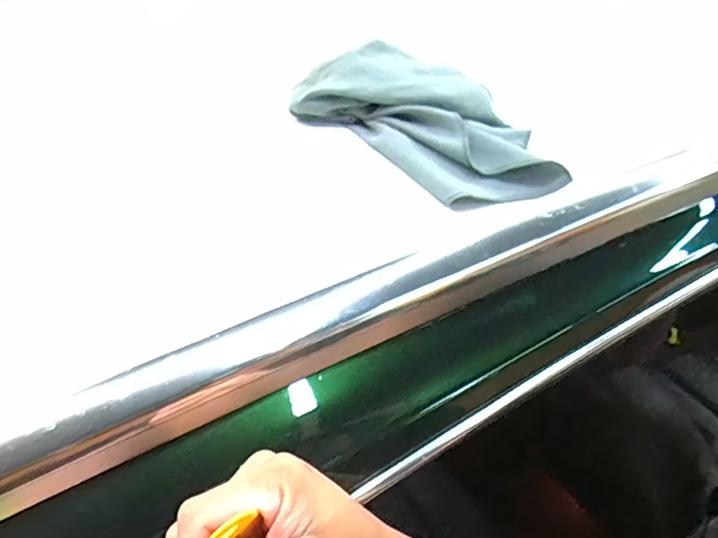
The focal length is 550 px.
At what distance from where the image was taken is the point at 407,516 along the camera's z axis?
132.3 cm

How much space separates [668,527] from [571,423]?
34.1 cm

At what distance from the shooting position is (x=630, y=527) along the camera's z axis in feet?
3.976

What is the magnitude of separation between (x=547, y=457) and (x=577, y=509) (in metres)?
0.175

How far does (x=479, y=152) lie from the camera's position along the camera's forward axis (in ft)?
1.477

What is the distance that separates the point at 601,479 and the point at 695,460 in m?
0.207

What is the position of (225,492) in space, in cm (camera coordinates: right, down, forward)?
(-5.4, 9.1, 22.3)

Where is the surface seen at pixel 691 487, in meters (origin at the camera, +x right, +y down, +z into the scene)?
(0.659, 0.433, 1.085)

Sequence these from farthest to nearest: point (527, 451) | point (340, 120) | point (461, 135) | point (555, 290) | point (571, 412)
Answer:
1. point (527, 451)
2. point (571, 412)
3. point (340, 120)
4. point (461, 135)
5. point (555, 290)

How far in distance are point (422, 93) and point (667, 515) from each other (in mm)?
1118

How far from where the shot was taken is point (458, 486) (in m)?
1.305

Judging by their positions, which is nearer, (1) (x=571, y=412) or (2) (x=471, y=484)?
(1) (x=571, y=412)

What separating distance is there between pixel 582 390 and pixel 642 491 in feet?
0.995

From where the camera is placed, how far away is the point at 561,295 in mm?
390

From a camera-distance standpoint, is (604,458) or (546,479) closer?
(604,458)

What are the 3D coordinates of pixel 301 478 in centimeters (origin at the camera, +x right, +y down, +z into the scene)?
(-2.5, 8.9, 23.3)

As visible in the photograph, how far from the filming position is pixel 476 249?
0.357 metres

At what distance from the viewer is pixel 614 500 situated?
46.70 inches

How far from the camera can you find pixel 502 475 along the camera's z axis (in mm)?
1258

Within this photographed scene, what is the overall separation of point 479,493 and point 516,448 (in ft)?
0.559

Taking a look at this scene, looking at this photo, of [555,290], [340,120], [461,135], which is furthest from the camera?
[340,120]

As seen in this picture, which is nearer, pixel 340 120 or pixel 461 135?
pixel 461 135

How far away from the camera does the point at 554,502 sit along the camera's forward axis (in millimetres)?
1248
